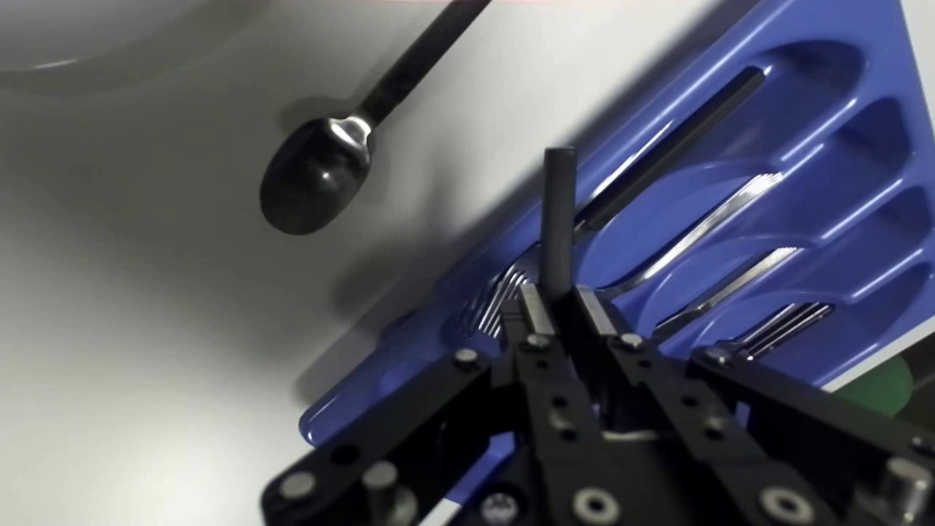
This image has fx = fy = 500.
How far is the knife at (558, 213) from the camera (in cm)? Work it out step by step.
Real span: about 5.0 cm
Endpoints: (556, 300), (560, 148)
Span in the image = sqrt((560 - 556)^2 + (300 - 148)^2) = 152 px
Depth = focal length * real span / span in the image = 500 * 5.0 / 152 = 16.4 cm
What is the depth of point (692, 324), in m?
0.345
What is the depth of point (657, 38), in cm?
23.9
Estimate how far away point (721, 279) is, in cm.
33.2
